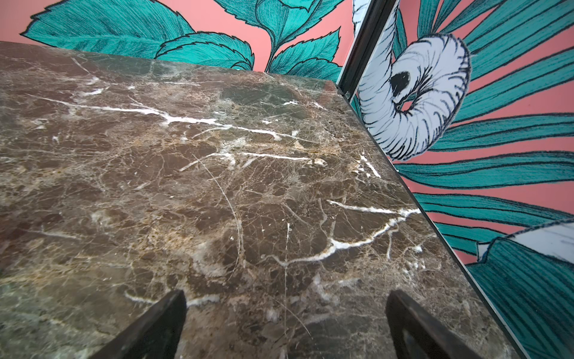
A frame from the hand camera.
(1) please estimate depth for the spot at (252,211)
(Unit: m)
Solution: Somewhere near 0.192 metres.
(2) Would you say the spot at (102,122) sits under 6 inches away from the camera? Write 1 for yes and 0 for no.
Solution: 0
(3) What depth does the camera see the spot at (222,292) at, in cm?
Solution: Its depth is about 14.7 centimetres.
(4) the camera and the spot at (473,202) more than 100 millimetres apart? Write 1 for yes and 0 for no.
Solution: 1
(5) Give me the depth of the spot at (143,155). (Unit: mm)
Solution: Roughly 204 millimetres from the viewpoint.
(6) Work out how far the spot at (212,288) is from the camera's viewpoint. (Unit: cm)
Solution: Roughly 14.7 centimetres from the viewpoint.
